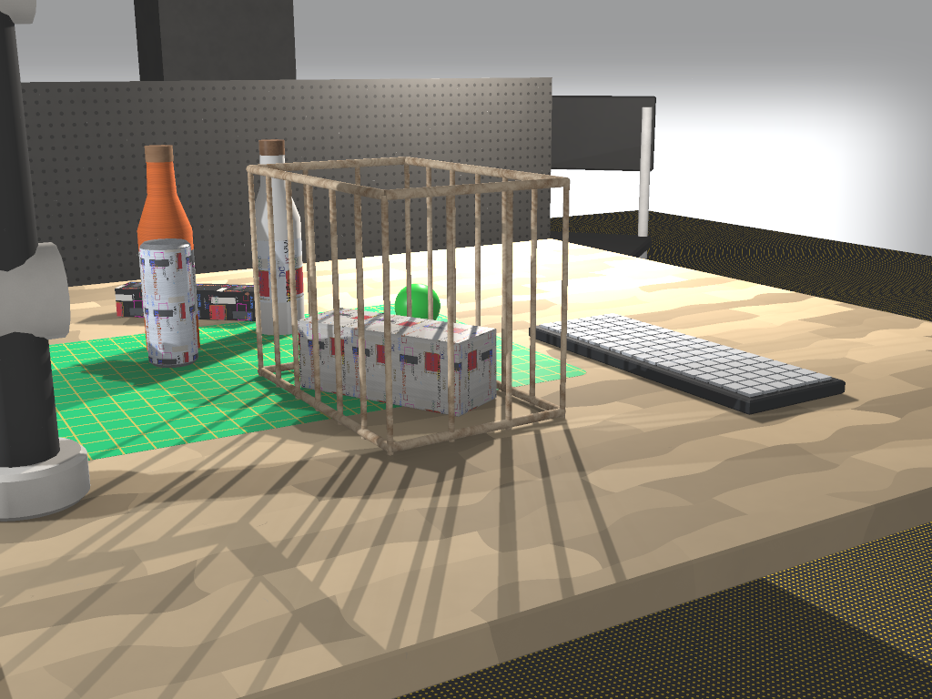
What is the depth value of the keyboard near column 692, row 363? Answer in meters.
I'd say 1.11 meters.
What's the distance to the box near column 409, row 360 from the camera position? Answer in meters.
1.01 meters, roughly.
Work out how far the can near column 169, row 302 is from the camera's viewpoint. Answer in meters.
1.15 meters or so.
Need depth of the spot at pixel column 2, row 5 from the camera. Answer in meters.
Looks like 0.71 meters.
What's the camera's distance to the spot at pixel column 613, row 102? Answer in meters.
It's about 3.02 meters away.
